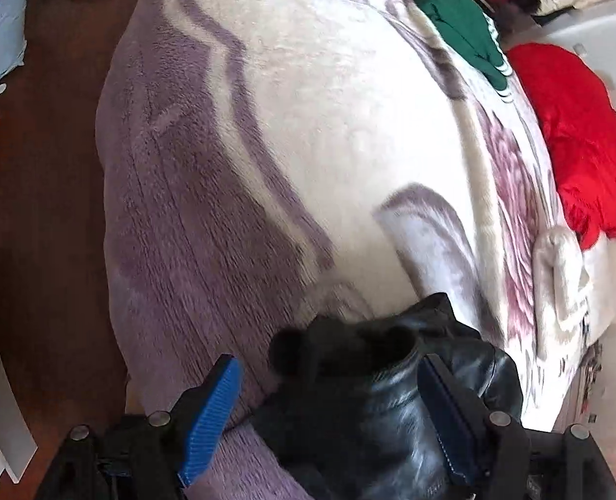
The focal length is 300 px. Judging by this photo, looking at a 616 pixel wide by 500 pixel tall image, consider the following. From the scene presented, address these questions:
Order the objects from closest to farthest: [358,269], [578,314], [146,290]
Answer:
1. [146,290]
2. [358,269]
3. [578,314]

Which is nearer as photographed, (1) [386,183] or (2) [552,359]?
(1) [386,183]

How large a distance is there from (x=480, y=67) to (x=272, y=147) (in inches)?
23.11

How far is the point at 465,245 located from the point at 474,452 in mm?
314

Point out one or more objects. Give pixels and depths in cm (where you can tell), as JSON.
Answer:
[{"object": "pale rolled cloth", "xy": [559, 263], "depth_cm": 43.6}, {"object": "red garment", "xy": [579, 139]}]

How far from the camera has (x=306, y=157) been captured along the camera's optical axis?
231mm

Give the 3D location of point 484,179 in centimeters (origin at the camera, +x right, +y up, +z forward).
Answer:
(23.6, 10.0, 34.7)

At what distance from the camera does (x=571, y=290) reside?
42.5 centimetres

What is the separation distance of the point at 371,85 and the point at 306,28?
94mm

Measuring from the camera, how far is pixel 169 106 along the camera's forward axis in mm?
188

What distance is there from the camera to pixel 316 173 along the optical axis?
23.4 cm

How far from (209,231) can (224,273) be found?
0.100ft

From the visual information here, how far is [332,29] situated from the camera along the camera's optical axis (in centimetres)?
26.8

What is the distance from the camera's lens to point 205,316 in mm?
188

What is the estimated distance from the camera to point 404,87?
31.2cm

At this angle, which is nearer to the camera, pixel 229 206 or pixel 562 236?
pixel 229 206

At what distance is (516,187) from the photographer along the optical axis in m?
0.49

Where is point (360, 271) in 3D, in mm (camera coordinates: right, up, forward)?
(43, -17, 245)
